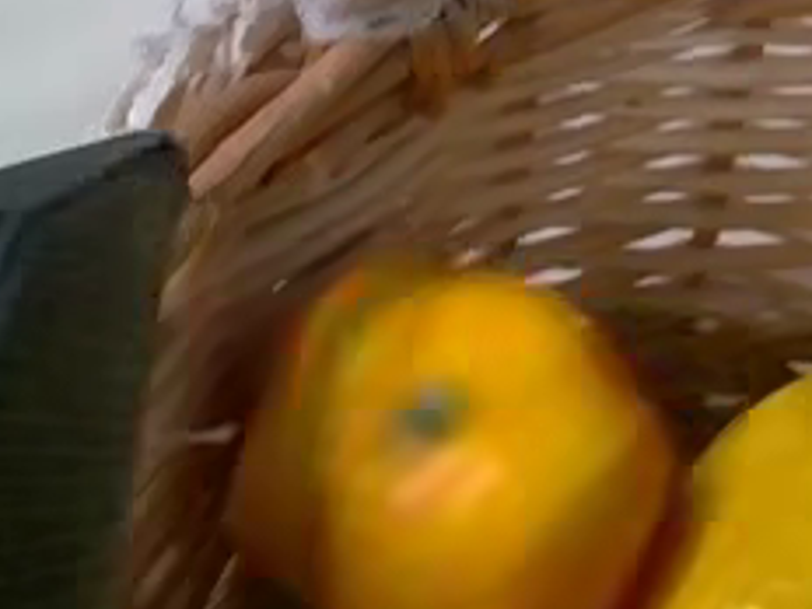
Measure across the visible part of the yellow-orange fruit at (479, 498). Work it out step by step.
True span ≈ 5.1 cm
Opposite edges: (262, 390), (635, 576)
Apparent span = sqrt((635 - 262)^2 + (576 - 390)^2) = 417 px
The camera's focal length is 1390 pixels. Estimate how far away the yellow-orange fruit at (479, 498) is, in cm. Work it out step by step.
Distance = focal length * true span / apparent span = 1390 * 5.1 / 417 = 17.0 cm
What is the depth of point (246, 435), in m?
0.166
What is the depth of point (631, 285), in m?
0.208
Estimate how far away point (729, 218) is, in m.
0.209
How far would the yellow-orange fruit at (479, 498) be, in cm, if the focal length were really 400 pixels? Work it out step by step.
Distance = focal length * true span / apparent span = 400 * 5.1 / 417 = 4.9 cm
